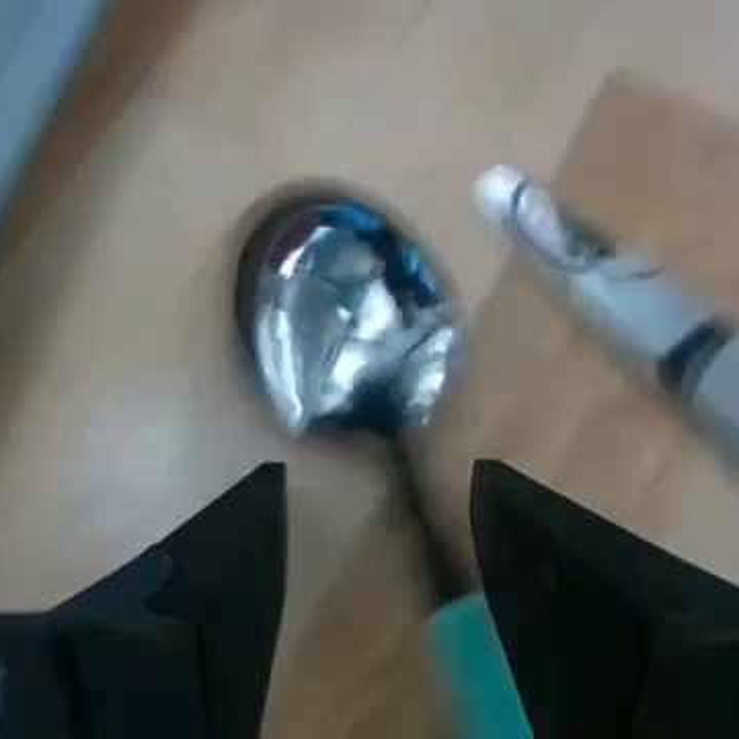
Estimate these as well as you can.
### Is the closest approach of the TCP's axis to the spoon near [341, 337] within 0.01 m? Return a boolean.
False

